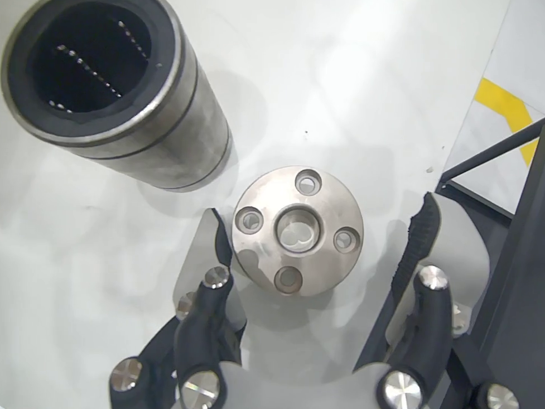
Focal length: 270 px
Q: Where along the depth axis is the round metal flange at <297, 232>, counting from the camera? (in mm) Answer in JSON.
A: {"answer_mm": 113}
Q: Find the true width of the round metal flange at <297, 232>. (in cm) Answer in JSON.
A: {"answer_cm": 5.4}
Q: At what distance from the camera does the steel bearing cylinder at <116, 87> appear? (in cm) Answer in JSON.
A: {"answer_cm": 10.1}
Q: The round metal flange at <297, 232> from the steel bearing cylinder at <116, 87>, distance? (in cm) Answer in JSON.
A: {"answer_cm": 9.1}
